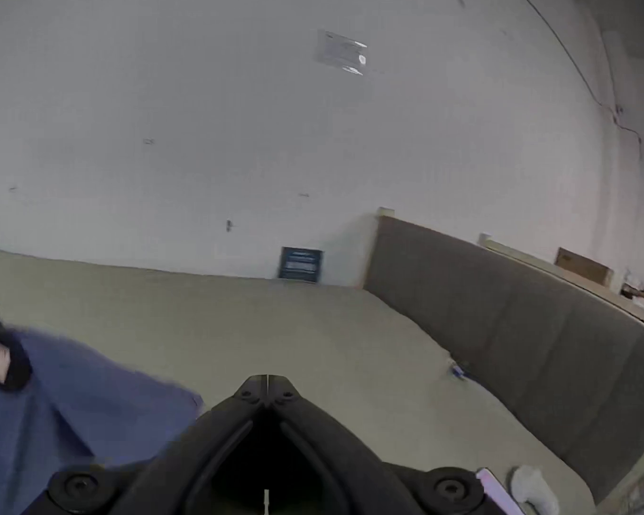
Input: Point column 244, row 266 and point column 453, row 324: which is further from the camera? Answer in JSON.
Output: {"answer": "point column 244, row 266"}
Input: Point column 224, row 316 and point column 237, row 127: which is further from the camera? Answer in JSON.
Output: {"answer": "point column 237, row 127"}
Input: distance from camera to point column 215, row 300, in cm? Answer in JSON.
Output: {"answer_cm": 73.2}
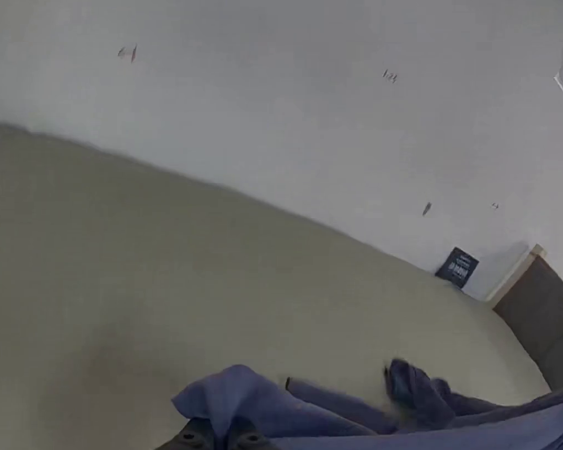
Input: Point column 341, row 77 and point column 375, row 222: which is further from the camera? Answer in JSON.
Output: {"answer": "point column 375, row 222"}
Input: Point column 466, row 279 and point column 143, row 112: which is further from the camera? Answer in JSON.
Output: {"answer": "point column 466, row 279"}
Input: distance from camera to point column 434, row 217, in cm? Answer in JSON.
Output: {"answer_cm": 101.1}
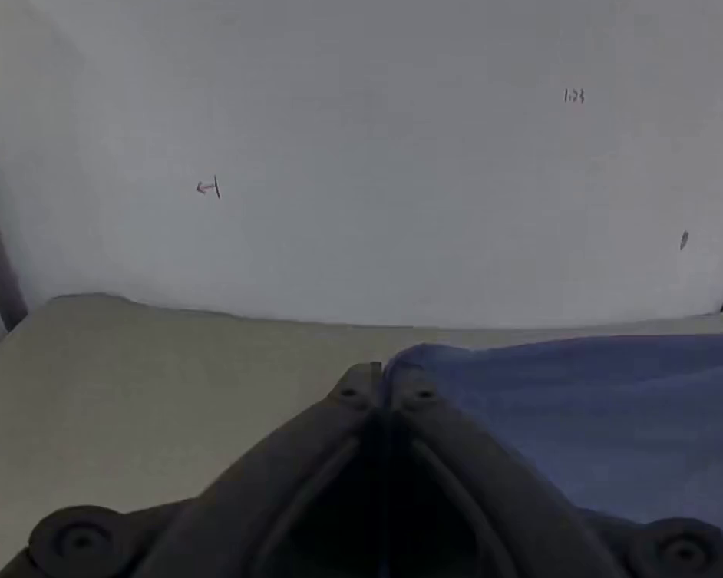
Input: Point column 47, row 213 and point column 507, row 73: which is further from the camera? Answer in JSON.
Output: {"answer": "point column 47, row 213"}
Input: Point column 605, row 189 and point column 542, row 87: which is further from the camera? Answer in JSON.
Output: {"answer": "point column 605, row 189"}
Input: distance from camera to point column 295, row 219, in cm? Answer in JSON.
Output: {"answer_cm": 77.1}
